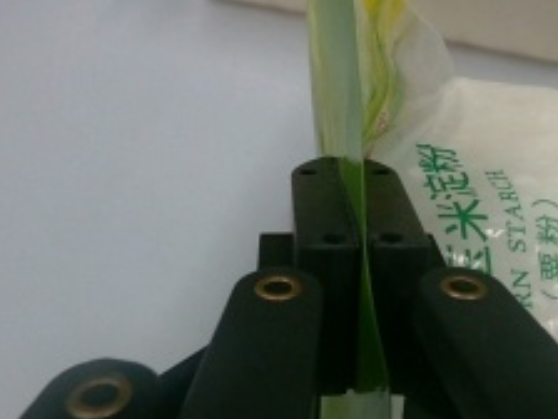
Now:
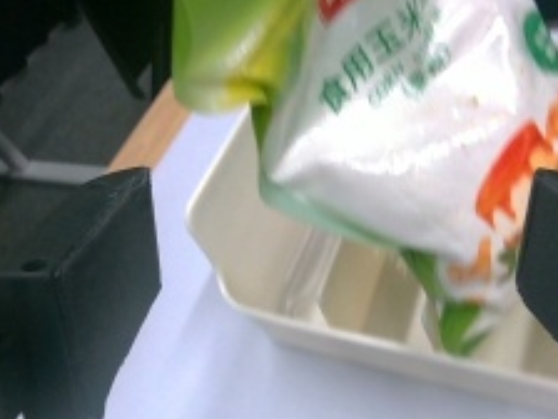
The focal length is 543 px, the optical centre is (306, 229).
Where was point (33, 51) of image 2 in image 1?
out of view
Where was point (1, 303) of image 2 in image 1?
on the gripper
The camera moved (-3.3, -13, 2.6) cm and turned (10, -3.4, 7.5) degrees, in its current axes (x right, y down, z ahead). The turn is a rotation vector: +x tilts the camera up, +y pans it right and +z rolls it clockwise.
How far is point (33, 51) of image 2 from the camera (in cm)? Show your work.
Match in image 1: out of view, so can't triangulate
Depth: about 237.3 cm
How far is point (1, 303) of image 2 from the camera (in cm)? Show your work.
Match in image 1: it moves with the camera, so can't triangulate
Depth: about 7.2 cm
